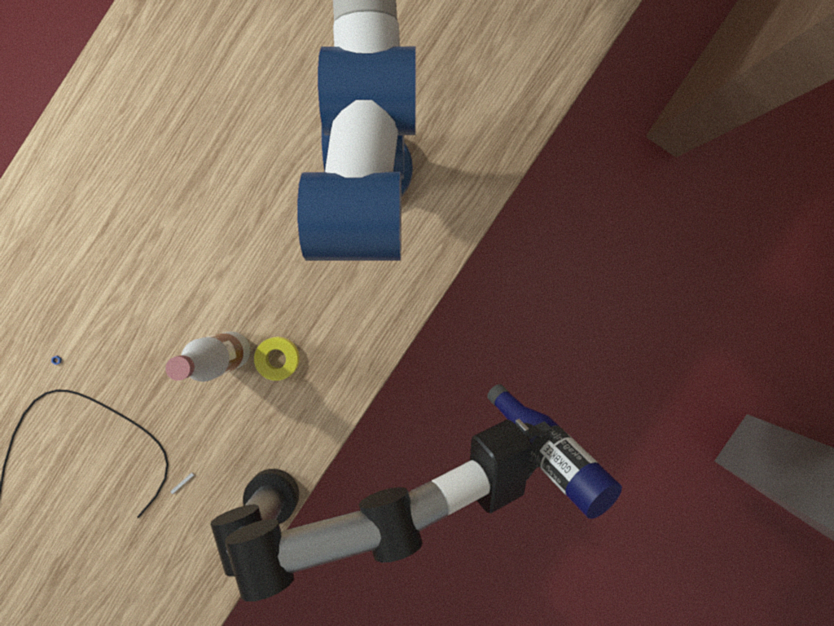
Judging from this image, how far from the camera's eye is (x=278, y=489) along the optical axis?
1.000 meters

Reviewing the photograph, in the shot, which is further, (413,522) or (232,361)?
(232,361)

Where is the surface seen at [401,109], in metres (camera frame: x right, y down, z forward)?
(-0.016, -0.207, 0.657)

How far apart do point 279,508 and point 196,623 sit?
0.269m

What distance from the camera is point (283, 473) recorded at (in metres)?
1.019

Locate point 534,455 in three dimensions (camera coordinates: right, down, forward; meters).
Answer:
(0.161, 0.194, 0.883)

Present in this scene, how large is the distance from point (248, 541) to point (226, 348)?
0.952 ft

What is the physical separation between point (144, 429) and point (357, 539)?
45.6 centimetres

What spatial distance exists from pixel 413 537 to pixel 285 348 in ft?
1.216

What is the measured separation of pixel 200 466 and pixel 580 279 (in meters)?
1.048

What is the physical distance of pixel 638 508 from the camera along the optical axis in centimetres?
169.1

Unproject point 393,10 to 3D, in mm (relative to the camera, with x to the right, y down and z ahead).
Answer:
(-24, -315, 674)

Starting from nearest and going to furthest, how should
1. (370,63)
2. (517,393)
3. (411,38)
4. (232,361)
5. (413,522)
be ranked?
(370,63) < (413,522) < (232,361) < (411,38) < (517,393)

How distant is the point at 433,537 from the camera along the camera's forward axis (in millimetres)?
1695

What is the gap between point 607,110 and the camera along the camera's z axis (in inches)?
64.96

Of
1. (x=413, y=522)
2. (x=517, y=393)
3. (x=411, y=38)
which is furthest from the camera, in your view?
(x=517, y=393)

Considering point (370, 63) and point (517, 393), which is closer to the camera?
point (370, 63)

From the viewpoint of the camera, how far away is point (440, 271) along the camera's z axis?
1023mm

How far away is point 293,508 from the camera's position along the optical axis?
1005 millimetres

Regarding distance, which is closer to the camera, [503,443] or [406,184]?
[503,443]

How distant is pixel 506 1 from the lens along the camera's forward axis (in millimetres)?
1006

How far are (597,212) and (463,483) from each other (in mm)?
1043

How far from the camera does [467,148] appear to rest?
3.330 feet
